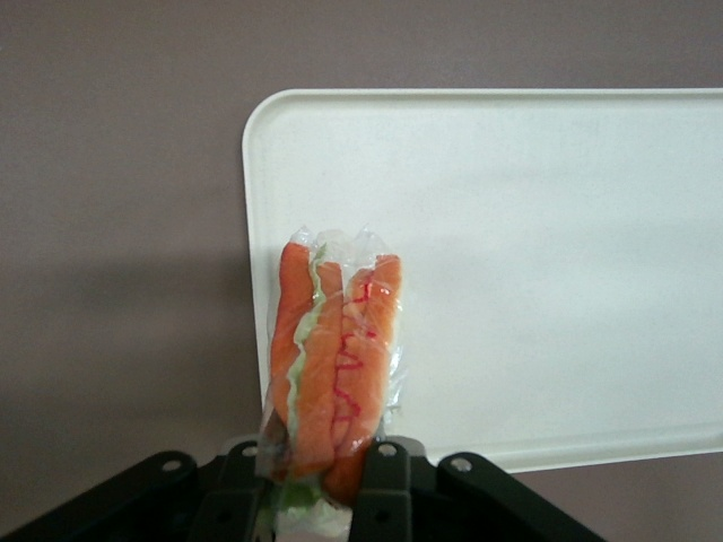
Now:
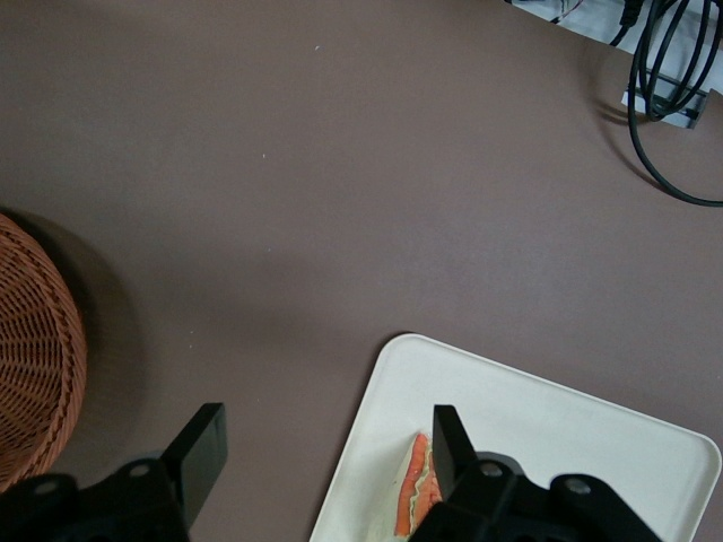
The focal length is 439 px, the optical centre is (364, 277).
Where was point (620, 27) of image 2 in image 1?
out of view
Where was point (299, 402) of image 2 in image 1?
[165, 270]
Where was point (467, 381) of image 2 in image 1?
[397, 141]
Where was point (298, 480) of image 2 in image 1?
[217, 380]
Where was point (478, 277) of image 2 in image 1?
out of view
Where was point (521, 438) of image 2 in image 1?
[509, 198]
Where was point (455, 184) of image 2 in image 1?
out of view
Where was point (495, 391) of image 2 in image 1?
[445, 141]
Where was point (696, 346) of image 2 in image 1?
out of view
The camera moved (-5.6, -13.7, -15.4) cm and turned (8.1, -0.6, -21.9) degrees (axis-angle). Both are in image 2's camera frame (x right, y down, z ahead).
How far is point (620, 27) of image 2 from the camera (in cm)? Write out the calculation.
Same point in image 1: out of view, so can't triangulate
Estimated depth ~ 42.4 cm
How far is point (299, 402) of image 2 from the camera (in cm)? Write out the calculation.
Same point in image 1: (165, 270)
Lens distortion: small
With the camera's turn undone = (165, 270) rotated by (-8.1, 0.6, 21.9) degrees = (176, 258)
Parallax in y = 258 - 402 = -144 px
Pixels from centre = 258 - 277 = -19 px
Depth = (focal length * move down - pixels from centre * move ahead) / parallax = (439 * (-13.7) - (-19) * (-15.4)) / (-144) = (-6014.3 - 292.6) / (-144) = -6306.9 / (-144) = 43.8 cm
